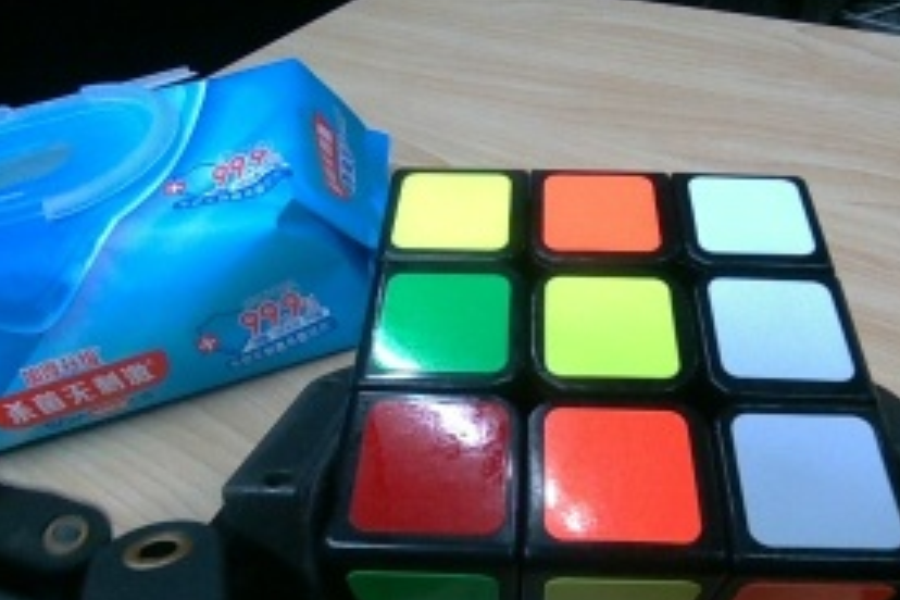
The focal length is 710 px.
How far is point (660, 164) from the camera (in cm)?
30.7
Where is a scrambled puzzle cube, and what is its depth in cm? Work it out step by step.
Pixel: (611, 435)
Edge pixels: (344, 436), (885, 436)
Apparent size = 885 - 344 = 541 px
True size ≈ 5.8 cm
Depth = focal length * true size / apparent size = 710 * 5.8 / 541 = 7.6 cm
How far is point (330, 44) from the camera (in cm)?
46.8
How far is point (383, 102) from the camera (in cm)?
39.3
